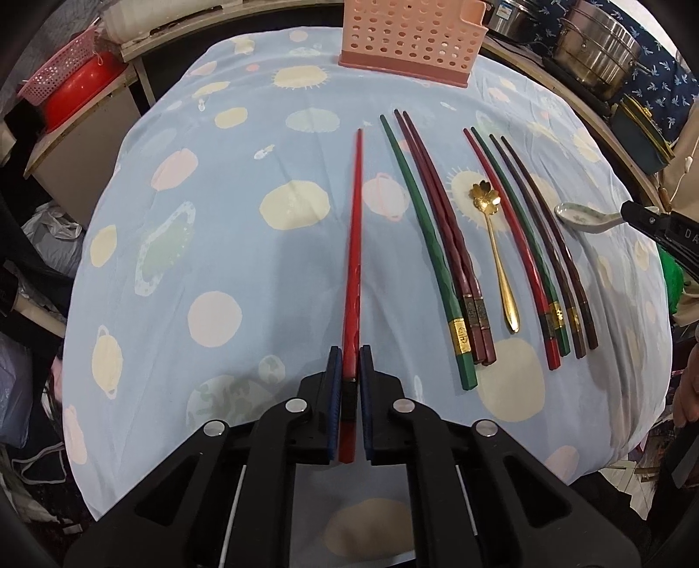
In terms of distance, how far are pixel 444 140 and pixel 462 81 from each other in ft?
0.587

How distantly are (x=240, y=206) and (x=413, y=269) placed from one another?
11.9 centimetres

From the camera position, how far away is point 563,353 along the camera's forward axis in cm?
14.2

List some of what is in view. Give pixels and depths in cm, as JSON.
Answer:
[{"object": "slim red chopstick", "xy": [355, 262], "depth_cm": 15.3}]

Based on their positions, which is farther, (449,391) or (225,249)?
(225,249)

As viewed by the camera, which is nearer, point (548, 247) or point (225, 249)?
point (225, 249)

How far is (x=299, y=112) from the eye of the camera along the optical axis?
0.702 feet

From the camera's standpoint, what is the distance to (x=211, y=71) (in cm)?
25.0

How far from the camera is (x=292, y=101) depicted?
22.1 centimetres

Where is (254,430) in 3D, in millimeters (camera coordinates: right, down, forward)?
(-26, 40, 62)

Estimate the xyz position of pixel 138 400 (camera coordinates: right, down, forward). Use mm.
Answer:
(-118, 65, 104)

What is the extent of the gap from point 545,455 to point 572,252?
17.5 centimetres

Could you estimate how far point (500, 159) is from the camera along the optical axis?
0.729 feet

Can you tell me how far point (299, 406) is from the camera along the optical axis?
0.238 ft

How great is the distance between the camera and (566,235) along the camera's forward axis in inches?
7.52

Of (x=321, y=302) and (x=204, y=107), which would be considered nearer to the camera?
(x=321, y=302)

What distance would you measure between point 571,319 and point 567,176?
0.204 meters

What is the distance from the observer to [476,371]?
0.443 ft
